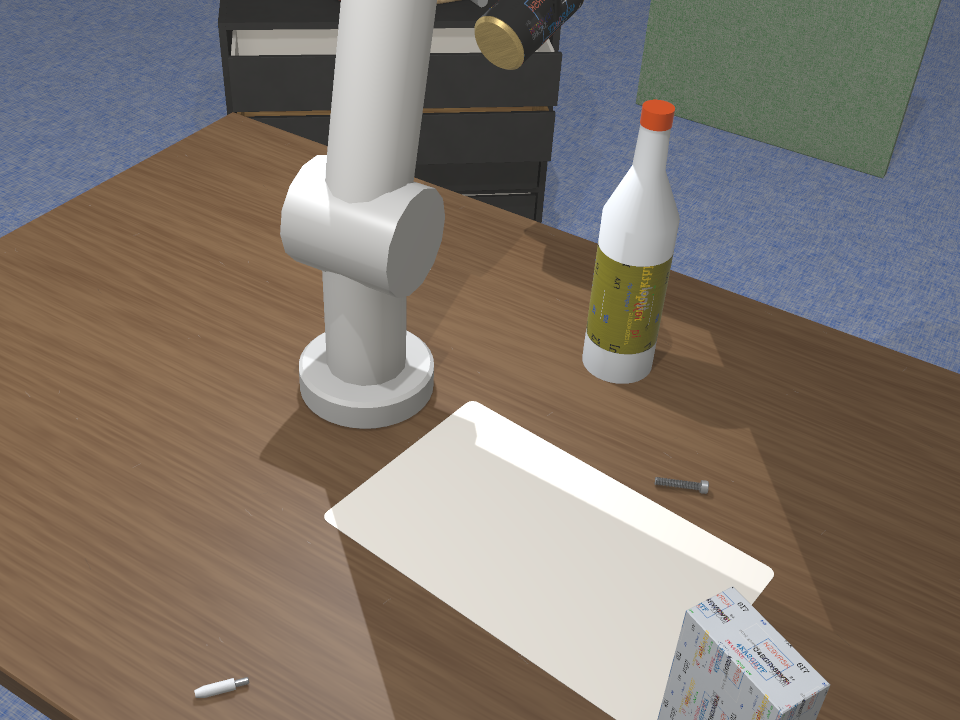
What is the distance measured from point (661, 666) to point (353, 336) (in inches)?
16.35

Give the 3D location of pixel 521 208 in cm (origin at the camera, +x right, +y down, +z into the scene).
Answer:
(10.3, -37.7, 274.6)

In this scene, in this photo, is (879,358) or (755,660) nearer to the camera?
(755,660)

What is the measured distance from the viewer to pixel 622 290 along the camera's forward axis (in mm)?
1101

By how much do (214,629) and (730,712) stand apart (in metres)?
0.426

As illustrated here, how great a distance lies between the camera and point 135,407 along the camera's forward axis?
110.7 cm

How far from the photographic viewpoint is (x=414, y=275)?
1.026 m

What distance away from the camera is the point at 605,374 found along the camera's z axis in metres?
1.171

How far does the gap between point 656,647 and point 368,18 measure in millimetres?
568

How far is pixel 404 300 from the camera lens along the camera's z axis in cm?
106.7

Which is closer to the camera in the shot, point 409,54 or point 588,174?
point 409,54

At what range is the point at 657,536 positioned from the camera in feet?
3.302

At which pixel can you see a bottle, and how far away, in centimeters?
(634,258), 107.5 centimeters

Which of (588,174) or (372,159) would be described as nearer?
(372,159)

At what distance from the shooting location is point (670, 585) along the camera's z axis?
3.158 feet

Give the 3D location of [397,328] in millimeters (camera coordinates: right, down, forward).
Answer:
(-80, -31, 1073)

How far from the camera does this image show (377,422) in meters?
1.091

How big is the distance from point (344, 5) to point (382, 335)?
0.308 meters

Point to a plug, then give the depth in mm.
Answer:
[220, 687], 852 mm
